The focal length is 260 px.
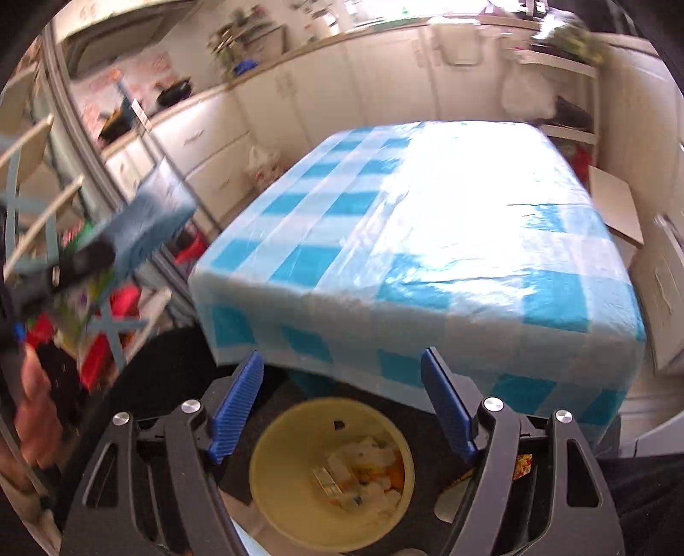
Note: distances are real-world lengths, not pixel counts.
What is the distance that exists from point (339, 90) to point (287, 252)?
121.4 centimetres

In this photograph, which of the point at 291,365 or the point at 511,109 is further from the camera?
the point at 511,109

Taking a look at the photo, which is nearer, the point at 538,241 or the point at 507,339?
the point at 507,339

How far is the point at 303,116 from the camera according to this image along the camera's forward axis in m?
1.22

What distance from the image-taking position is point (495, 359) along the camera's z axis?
17.1cm

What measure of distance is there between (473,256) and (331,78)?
1286 mm

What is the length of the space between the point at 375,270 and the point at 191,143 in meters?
1.38

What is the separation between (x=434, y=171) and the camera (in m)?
0.32

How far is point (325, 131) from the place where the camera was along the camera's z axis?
4.129 ft

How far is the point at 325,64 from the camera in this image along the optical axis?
3.075 ft

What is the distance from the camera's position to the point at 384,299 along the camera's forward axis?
0.633 ft

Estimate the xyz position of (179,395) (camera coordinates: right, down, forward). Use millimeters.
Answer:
(-196, 132, 253)

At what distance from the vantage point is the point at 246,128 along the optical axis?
135.9cm

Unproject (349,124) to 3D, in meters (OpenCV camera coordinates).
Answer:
(0.039, -0.839, 1.184)

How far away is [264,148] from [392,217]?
155.0cm

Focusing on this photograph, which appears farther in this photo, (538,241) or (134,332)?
(134,332)

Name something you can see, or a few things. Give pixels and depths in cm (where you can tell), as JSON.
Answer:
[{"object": "carton", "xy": [150, 218]}, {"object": "orange peel", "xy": [396, 471], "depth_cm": 40.5}]

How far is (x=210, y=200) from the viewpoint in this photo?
4.131 ft
